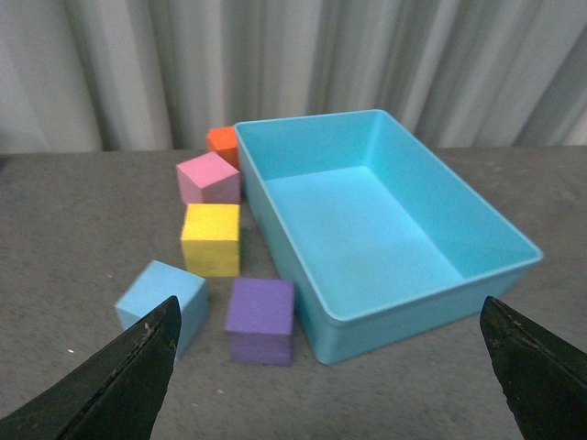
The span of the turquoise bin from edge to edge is 9.6in.
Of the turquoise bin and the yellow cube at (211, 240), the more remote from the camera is the turquoise bin.
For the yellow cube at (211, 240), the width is 2.3in.
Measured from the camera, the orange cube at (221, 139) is 21.2in away.
